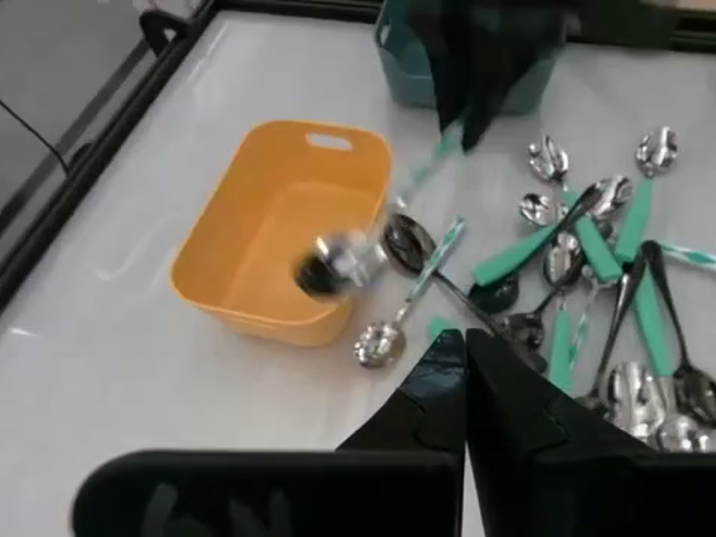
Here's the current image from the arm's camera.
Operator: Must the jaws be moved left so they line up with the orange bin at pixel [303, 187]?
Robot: yes
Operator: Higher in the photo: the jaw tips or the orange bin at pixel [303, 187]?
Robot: the orange bin at pixel [303, 187]
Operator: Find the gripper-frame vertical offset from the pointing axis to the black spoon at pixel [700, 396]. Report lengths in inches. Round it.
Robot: 6 in down
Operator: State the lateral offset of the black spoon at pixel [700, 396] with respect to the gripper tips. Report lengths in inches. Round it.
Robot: 8 in to the right
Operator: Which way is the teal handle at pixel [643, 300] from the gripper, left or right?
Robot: right
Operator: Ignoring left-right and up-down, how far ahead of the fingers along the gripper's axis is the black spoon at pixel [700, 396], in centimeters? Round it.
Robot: ~22 cm
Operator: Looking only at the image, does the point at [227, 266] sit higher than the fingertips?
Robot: yes
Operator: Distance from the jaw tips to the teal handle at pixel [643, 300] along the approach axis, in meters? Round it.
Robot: ~0.29 m
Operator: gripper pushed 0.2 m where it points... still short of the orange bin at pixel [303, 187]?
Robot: yes
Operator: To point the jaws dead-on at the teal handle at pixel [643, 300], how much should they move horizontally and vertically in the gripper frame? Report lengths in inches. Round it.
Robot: 8 in to the right; 4 in down
